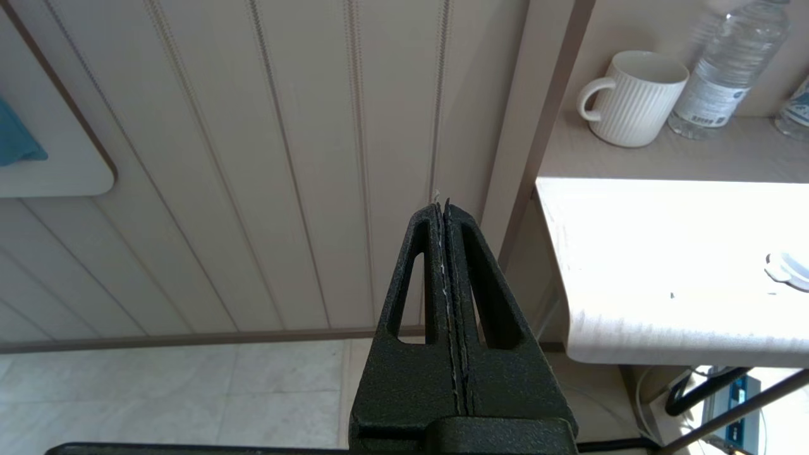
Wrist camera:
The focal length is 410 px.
Q1. Is the ribbed white mug narrow enough to fit between gripper fingers that open to 65 mm?
A1. no

Q2. the spot where the metal leg seen at (x=787, y=383) is: what camera-relative move (left/right, up/down, forward/back) gets the ribbed white mug seen at (x=641, y=84) there? I need it in mm.
A2. right: 361, then down: 434, then forward: 192

